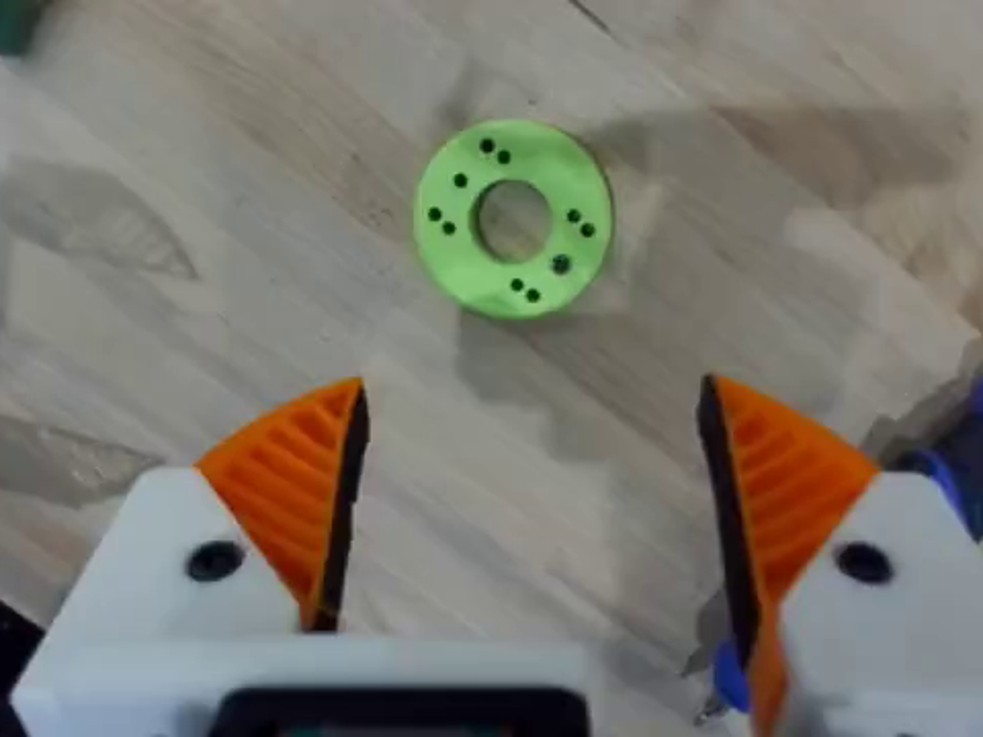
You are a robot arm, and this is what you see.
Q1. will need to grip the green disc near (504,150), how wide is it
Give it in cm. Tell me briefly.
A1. 8.8 centimetres wide.

